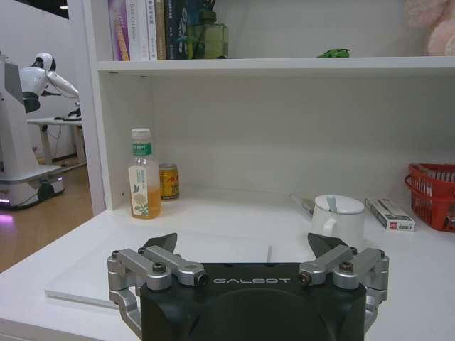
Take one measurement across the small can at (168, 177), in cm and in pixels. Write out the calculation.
Physical size ≈ 9.5 cm
Opposite edges: (168, 164), (170, 199)
Size in pixels = √((170 − 168)² + (199 − 164)²) = 35 px
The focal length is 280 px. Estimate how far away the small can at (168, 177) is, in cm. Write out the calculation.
Distance = focal length × physical size ÷ size in pixels = 280 × 9.5 ÷ 35 = 76.0 cm
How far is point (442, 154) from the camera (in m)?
0.707
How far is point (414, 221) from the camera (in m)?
0.596
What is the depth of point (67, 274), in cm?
42.0
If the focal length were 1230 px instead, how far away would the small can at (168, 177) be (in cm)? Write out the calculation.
Distance = focal length × physical size ÷ size in pixels = 1230 × 9.5 ÷ 35 = 333.9 cm
